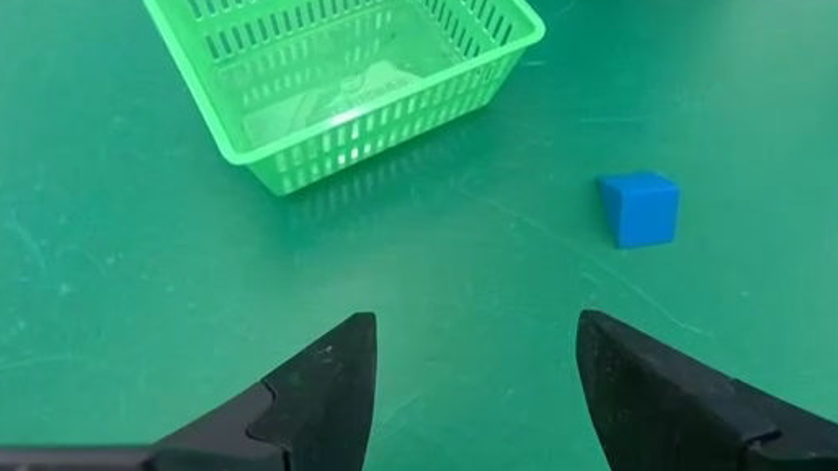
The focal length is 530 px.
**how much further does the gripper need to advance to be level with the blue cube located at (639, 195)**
14.5 cm

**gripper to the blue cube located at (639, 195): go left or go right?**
Right

